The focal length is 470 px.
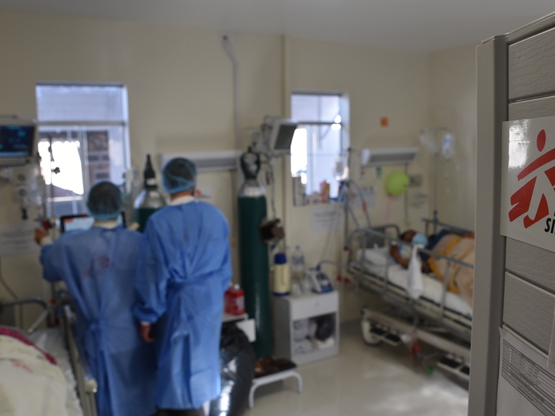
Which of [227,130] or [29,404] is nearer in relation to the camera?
[29,404]

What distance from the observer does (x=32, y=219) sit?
11.8 ft

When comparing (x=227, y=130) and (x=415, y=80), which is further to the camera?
(x=415, y=80)

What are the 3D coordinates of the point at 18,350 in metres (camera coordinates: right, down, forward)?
(-1.29, 0.71, 2.39)

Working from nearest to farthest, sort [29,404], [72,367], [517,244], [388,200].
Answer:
[517,244] → [29,404] → [72,367] → [388,200]

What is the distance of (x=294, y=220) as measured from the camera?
467 centimetres

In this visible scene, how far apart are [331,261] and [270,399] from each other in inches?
60.9

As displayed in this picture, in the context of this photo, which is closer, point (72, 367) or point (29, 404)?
point (29, 404)

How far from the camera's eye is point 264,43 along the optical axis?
4.31 meters

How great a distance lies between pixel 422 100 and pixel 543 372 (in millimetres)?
4956

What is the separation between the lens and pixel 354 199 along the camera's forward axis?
4.98 metres

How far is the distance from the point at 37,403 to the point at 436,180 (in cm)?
443

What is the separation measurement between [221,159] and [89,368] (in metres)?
1.95

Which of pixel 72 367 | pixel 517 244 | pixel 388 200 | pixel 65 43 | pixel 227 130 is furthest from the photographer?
pixel 388 200

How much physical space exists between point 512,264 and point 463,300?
2952mm

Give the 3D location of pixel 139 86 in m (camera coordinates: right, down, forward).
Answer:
(-1.12, -0.99, 3.87)

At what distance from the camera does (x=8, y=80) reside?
346cm

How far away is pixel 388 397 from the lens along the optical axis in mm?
3684

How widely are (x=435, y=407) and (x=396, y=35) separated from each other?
324 cm

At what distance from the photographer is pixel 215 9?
3512 mm

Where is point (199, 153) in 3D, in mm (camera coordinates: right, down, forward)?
(-662, -461, 4021)

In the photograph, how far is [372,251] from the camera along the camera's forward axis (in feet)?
15.1

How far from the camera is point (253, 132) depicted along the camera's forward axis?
429 centimetres
